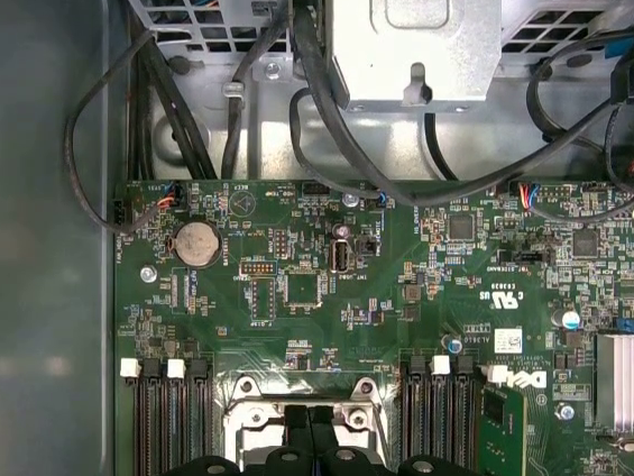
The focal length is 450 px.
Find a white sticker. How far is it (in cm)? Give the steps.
Position in the image: (508, 338)
Edge pixels: (494, 341), (522, 341)
Size in pixels = 522 − 494 = 28 px
Actual size ≈ 1.3 cm
Distance = focal length × actual size ÷ size in pixels = 450 × 1.3 ÷ 28 = 20.9 cm
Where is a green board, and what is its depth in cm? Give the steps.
Position in the image: (477, 271)
Edge pixels: (114, 332), (594, 351)
Size in pixels = √((594 − 114)² + (351 − 332)²) = 480 px
Actual size ≈ 22.5 cm
Distance = focal length × actual size ÷ size in pixels = 450 × 22.5 ÷ 480 = 21.1 cm
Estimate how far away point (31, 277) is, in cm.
14.8
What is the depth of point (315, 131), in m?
0.222
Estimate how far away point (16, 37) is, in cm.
13.9
